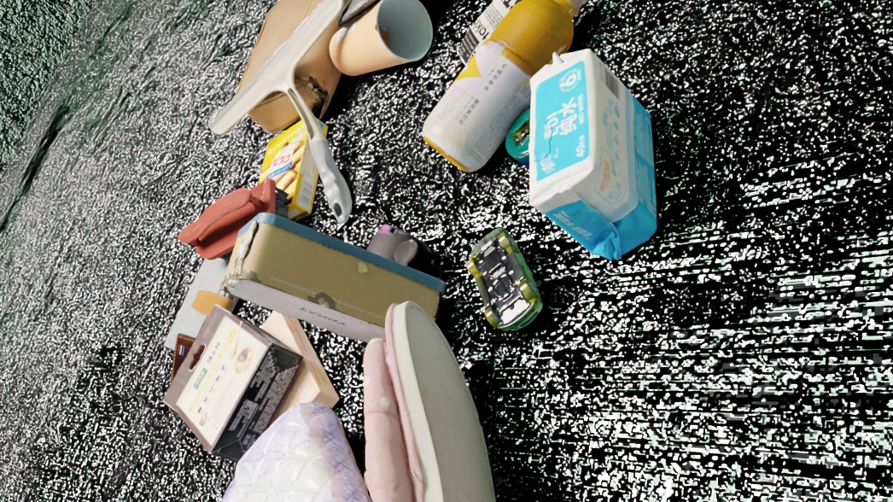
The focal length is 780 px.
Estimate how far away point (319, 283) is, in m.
0.614
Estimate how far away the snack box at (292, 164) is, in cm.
96.8
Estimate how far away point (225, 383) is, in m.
0.731
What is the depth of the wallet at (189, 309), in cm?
96.0
